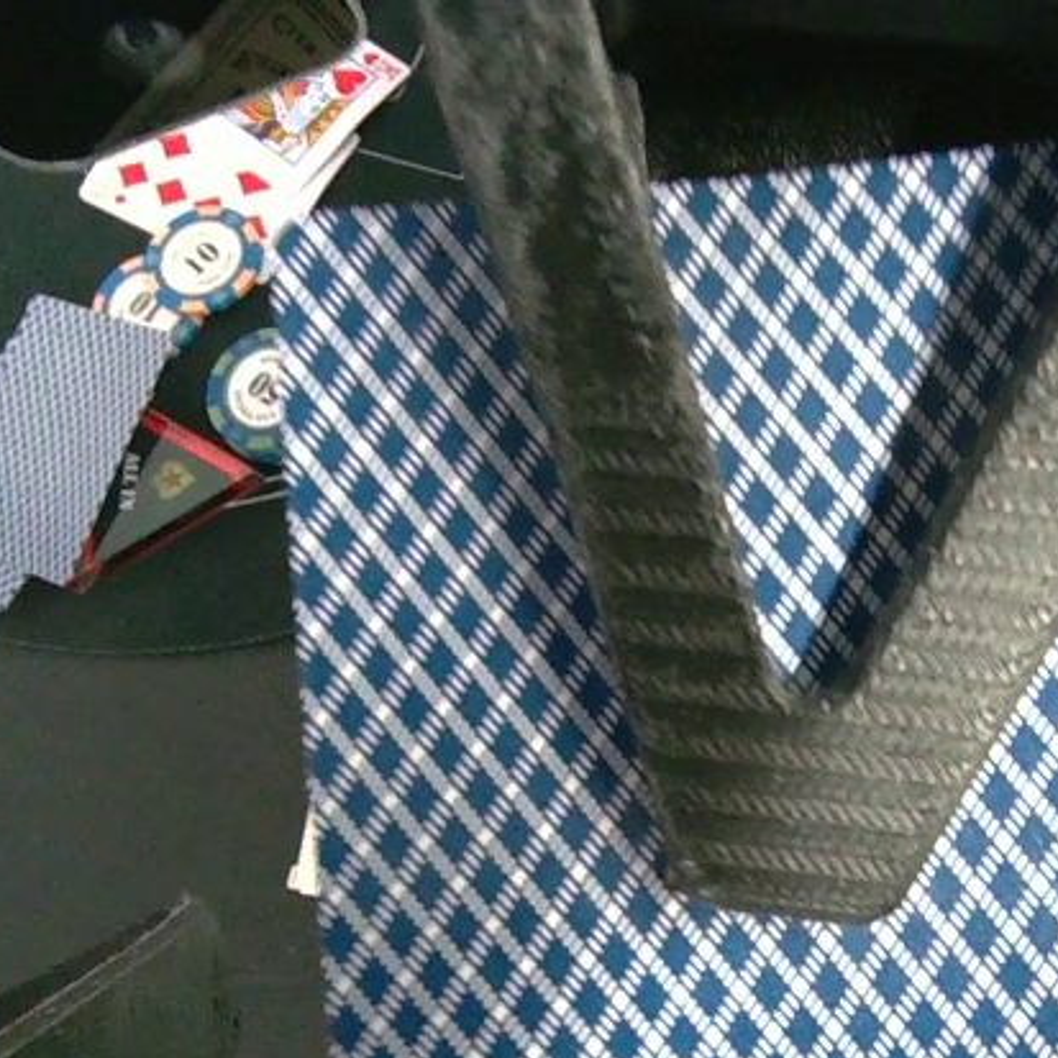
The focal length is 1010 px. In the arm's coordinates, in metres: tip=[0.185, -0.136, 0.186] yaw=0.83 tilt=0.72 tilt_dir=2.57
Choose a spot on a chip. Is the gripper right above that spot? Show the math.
Chip: pixel (244, 385)
Spot straight below the gripper: (678, 967)
Offset right in the picture ≈ -0.159 m
Offset up in the picture ≈ 0.154 m
Picture right, in the arm's axes = (cos(yaw), sin(yaw)) = (cos(0.83), sin(0.83)) = (0.675, 0.738)
Picture up, in the arm's axes = (-sin(yaw), cos(yaw)) = (-0.738, 0.675)
Move = offset right × picture right + offset up × picture up = -0.159 × (0.675, 0.738) + 0.154 × (-0.738, 0.675) = (-0.221, -0.013) m
Goal = tip + move = (0.185, -0.136) + (-0.221, -0.013) = (-0.036, -0.149) m
Length of the move = √((-0.221)² + (-0.013)²) = 0.221 m
Lined up (within 0.02 m)? 0.221 ≥ 0.02, so no
